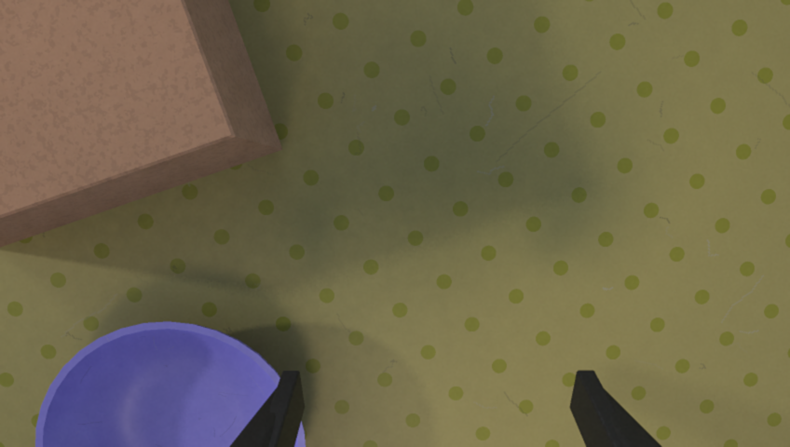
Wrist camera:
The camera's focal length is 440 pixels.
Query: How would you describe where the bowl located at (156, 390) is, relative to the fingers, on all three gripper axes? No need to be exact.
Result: 0.13m left; 0.05m down; 0.04m forward
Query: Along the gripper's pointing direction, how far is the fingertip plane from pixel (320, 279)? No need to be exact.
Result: 0.06m
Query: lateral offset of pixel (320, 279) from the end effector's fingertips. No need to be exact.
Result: 0.05m left
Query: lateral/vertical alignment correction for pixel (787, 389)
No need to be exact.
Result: 0.18m right; 0.05m down
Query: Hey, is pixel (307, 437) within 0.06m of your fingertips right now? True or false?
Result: false
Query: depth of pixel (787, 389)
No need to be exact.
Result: 0.22m
